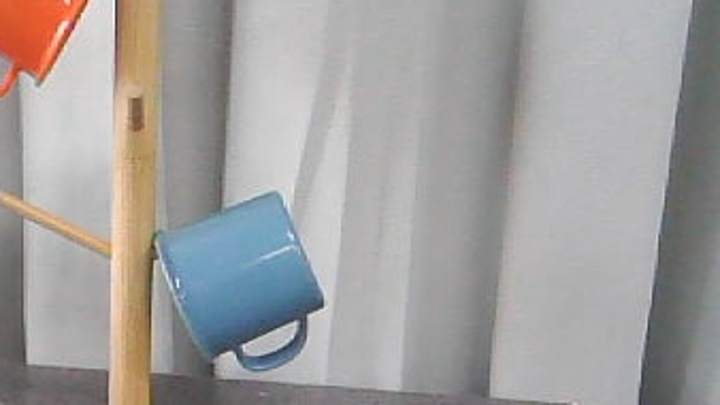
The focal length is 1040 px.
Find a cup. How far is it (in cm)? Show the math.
Position in the image: (239, 271)
Edges: (181, 313), (309, 265)
Size in the image = sqrt((309 - 181)^2 + (313 - 265)^2) = 137 px
Real size: about 6.6 cm
Depth = focal length * real size / size in the image = 1040 * 6.6 / 137 = 50.1 cm
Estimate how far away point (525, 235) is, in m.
0.646
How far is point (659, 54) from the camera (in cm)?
59.2
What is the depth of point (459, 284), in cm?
67.6
